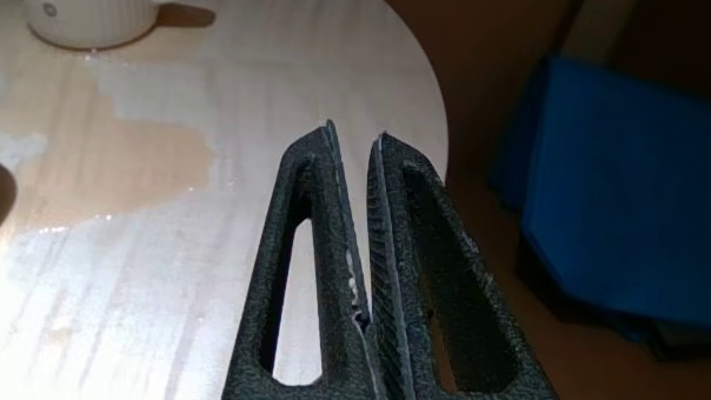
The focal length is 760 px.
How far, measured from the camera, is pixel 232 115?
454mm

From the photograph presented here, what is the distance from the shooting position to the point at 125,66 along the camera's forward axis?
1.587 feet

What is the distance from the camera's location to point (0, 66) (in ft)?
1.548

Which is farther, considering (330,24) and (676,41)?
(676,41)

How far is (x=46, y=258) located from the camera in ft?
1.183

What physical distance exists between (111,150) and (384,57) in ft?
0.639

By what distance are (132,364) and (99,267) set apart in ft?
0.196

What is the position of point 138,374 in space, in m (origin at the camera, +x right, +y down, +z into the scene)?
(-0.093, 0.074, 0.319)

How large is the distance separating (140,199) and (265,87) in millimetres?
122

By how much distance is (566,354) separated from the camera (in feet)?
2.348

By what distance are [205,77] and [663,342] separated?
0.488m

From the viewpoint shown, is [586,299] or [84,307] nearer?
[84,307]

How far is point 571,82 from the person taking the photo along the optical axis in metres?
0.753

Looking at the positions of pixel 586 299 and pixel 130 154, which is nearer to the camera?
pixel 130 154

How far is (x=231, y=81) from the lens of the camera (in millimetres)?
482

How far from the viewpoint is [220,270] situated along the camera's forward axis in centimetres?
36.5

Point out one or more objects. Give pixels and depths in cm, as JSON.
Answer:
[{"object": "wet tea", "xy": [125, 168], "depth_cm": 41.3}]

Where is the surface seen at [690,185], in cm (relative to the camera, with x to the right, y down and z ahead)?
(31.7, -1.5, 74.6)
